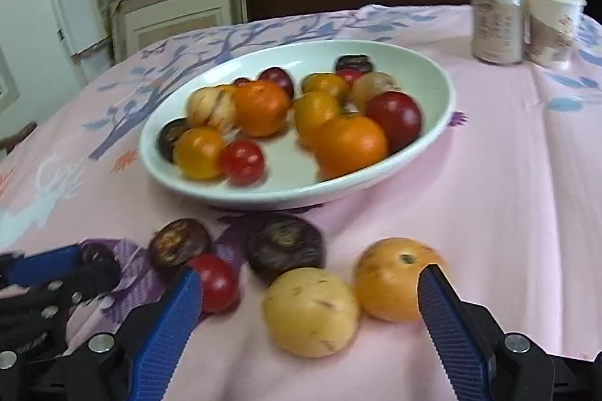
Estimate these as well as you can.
- To crop the orange fruit at (349, 143) out of this picture while leaving the small red fruit at (242, 161) in, which edge, left or right, should the crop come from?
= right
- If the pale yellow fruit at (310, 308) is ranked as less distant from the camera than the small red fruit at (242, 161), is that ranking wrong or correct?
= correct
- Making a collage where they overlap and the real depth order is kept, which of the pale yellow fruit at (310, 308) or the orange fruit at (349, 143) goes behind?
= the orange fruit
- Suppose the small red fruit at (242, 161) and the orange fruit at (349, 143) swapped positions. From the camera's view, which side of the small red fruit at (242, 161) would the orange fruit at (349, 143) sit on, right or left?
= left
